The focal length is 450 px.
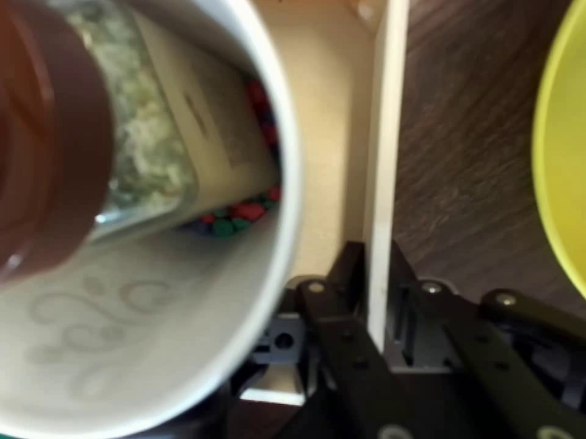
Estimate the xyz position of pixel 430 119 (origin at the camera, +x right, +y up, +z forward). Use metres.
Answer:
(0.064, 0.047, 0.210)

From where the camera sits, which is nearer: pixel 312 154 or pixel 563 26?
pixel 563 26

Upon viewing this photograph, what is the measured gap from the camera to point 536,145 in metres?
0.15

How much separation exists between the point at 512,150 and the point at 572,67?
4.1cm

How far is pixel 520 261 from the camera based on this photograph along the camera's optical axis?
0.22 m

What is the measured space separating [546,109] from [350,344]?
0.10m

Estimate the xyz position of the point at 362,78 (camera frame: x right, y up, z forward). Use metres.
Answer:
(0.031, 0.063, 0.202)

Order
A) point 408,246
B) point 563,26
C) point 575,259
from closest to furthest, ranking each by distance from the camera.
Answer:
point 563,26 → point 575,259 → point 408,246

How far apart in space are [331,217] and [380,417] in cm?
14.7

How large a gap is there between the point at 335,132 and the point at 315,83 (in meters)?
0.02

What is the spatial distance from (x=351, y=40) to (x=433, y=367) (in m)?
0.15

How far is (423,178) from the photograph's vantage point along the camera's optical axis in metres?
0.22

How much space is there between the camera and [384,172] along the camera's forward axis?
137 mm

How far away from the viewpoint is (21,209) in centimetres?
7.1

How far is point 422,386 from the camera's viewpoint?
0.09m

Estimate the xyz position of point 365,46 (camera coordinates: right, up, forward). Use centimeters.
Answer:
(3.2, 7.6, 19.9)

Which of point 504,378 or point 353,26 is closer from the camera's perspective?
point 504,378

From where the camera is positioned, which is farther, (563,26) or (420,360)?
(563,26)

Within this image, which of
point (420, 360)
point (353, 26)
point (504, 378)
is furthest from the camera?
point (353, 26)

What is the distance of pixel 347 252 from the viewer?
0.15 m

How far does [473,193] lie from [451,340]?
0.446 feet

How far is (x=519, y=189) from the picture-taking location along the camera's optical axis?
0.702ft

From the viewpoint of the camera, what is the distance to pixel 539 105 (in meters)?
0.15
